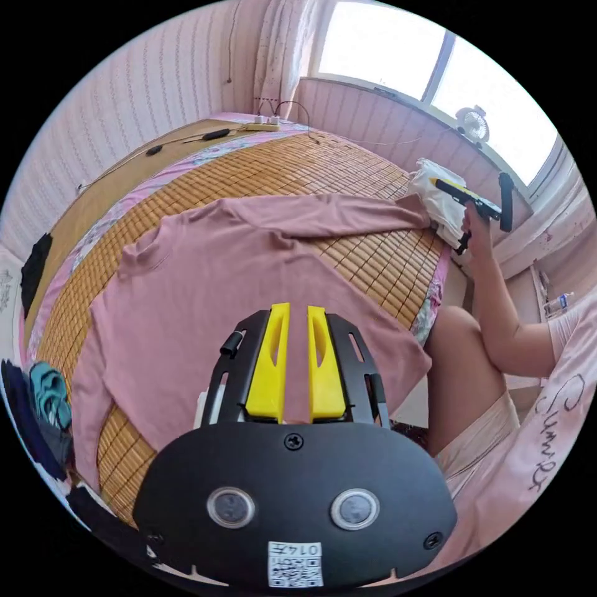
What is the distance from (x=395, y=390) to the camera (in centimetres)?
29.5

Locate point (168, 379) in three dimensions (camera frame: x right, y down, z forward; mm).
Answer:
(-245, 138, 252)

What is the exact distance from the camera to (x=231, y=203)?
0.407 m

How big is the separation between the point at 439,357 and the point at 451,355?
1.32 inches

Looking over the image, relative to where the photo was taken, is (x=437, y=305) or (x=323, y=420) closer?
(x=323, y=420)

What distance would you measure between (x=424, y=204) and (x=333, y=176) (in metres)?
0.346

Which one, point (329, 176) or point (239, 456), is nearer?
point (239, 456)

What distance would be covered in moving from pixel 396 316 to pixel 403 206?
416 mm

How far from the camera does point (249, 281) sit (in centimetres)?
34.1

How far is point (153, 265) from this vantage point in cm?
32.0

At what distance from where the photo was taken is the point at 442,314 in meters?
0.405

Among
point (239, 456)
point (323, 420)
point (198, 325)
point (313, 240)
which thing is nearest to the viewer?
point (239, 456)

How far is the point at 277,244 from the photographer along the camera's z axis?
14.87 inches

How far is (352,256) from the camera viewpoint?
407 millimetres

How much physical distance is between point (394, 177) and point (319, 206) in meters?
0.553

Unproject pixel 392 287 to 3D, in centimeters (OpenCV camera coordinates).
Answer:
(22.1, -4.1, 39.1)

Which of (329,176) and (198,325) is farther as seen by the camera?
(329,176)

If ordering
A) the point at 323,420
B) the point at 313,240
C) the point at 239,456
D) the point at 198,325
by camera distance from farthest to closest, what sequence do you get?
the point at 313,240 → the point at 198,325 → the point at 323,420 → the point at 239,456

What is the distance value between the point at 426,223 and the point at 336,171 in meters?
0.400

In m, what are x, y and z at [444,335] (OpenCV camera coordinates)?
(0.366, 0.078, 0.356)

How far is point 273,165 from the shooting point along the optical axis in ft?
1.782

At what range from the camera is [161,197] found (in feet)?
1.419

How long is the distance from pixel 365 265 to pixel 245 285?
0.913 ft
